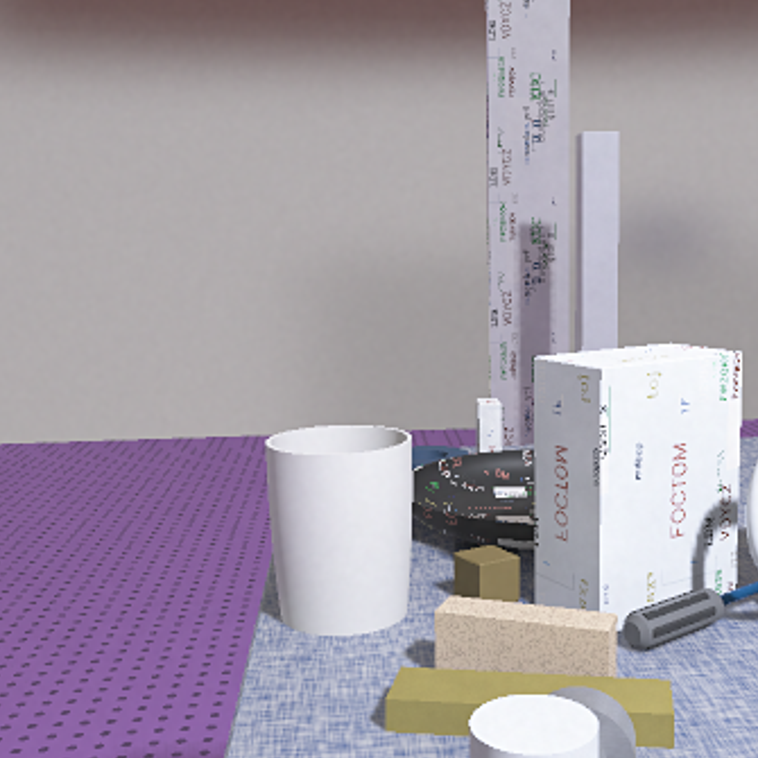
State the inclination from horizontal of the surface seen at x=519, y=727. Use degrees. About 0°
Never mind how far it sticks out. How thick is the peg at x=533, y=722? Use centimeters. About 2.8 cm
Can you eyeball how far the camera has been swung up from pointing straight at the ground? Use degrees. About 82°
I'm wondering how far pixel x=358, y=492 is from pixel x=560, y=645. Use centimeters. About 12.0 cm
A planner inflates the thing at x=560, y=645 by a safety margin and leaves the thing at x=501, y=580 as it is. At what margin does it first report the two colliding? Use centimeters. About 6.1 cm
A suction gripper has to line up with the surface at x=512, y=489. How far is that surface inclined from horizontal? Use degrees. About 2°
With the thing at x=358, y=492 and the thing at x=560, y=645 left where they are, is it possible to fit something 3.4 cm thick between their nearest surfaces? Yes
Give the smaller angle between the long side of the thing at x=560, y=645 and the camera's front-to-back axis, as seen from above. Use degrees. About 67°
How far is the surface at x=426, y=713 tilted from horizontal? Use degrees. About 89°
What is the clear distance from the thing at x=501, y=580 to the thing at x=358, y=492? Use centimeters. About 2.5 cm
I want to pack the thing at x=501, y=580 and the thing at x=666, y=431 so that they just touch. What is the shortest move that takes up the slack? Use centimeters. About 1.0 cm
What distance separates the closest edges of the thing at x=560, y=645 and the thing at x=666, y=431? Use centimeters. About 4.4 cm
